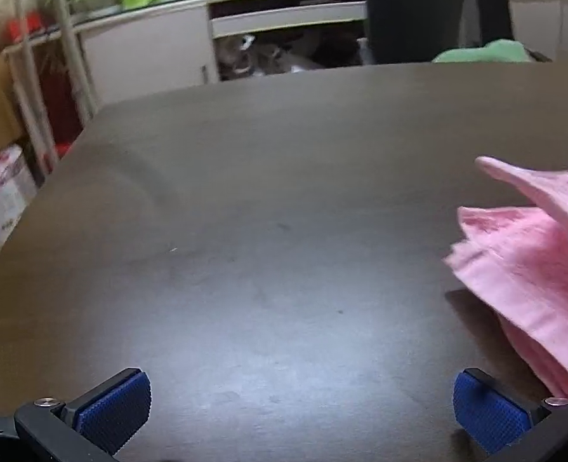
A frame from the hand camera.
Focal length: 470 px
Q1. Please tell me the depth of the black office chair at pixel 439,8 as seen from the camera. Give it in mm.
A1. Somewhere near 1240 millimetres.

Q2. The surface at 58,39 and the surface at 230,330: which one is nearer to the camera?
A2. The surface at 230,330.

Q3. What's the camera's distance to the tripod at pixel 66,31, in mm?
A3. Estimated at 1155 millimetres.

Q4. Quick one: depth of the dark wooden table at pixel 261,211, in mm?
A4. Its depth is about 284 millimetres.

Q5. Taking depth into account, what's the distance between the black office chair at pixel 439,8 and the tripod at pixel 66,31, in mm?
A5. My estimate is 1069 millimetres.

